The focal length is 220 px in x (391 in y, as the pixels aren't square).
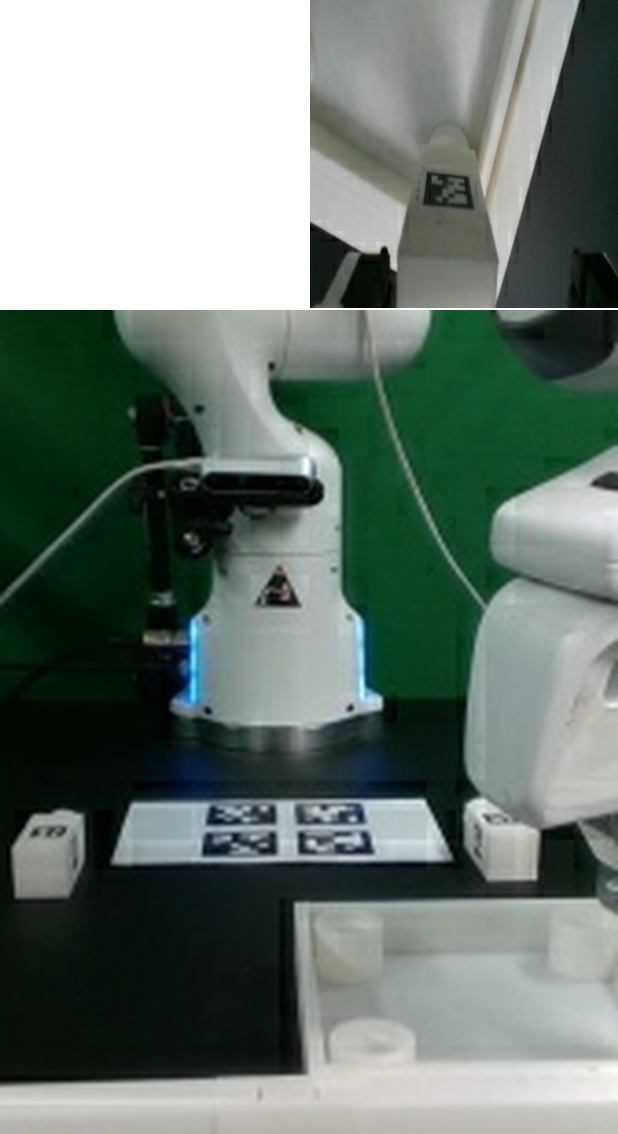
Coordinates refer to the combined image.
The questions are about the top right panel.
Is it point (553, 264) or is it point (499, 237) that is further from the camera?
point (553, 264)

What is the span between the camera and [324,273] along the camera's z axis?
0.551ft

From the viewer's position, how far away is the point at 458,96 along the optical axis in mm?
154

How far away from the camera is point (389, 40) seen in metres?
0.147

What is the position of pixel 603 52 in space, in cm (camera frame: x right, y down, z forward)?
(10.0, -4.0, 15.9)

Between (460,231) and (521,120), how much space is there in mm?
75

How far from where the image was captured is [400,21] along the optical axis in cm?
14.6

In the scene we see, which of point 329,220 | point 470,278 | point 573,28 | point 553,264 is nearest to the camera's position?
point 470,278

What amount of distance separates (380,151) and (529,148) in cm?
10.2

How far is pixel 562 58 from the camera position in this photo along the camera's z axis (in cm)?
12.8

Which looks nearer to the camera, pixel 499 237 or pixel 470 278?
pixel 470 278

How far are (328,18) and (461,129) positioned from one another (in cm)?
9.8

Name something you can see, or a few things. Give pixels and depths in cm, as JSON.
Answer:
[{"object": "panel", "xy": [393, 83], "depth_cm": 15.1}, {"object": "leg", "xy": [446, 220], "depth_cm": 7.5}]

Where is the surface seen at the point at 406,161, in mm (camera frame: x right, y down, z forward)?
(-43, 4, 158)

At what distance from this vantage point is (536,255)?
0.583 feet

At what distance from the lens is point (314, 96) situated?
0.149 metres

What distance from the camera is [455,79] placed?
0.500 ft

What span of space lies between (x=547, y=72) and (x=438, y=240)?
0.094 m
